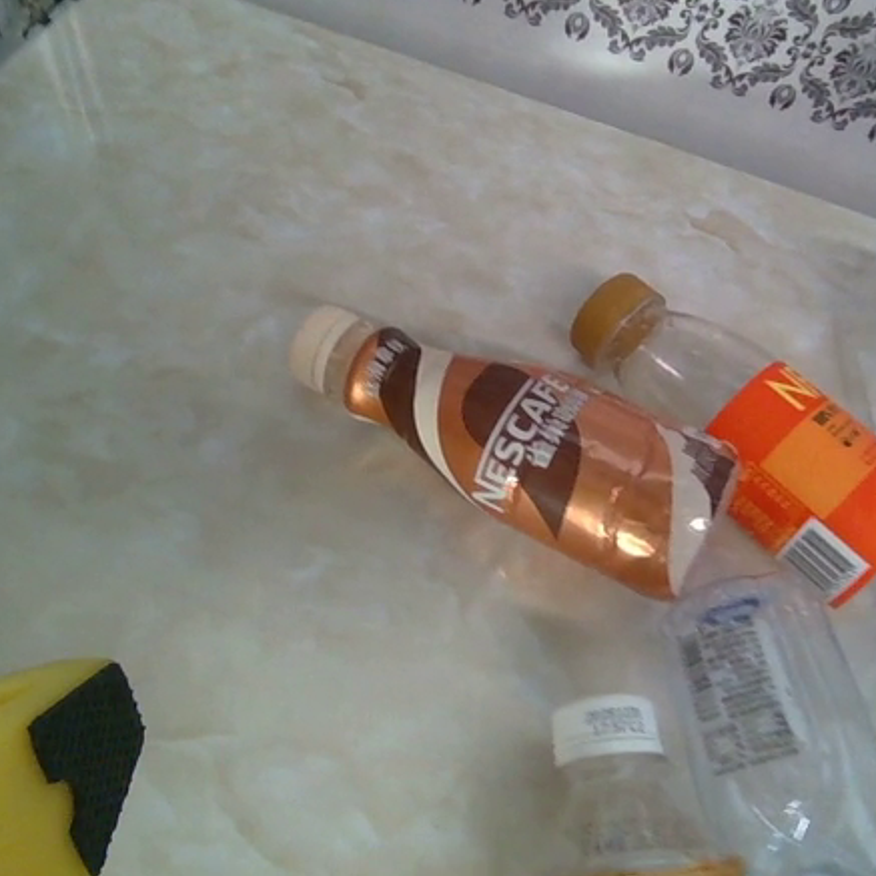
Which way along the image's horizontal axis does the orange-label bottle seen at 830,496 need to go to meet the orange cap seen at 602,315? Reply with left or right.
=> left
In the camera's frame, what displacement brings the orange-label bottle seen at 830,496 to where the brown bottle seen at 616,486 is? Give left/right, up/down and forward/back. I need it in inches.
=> left by 3.0, then up by 0.2, then back by 0.9
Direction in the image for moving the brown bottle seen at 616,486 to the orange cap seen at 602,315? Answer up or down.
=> up
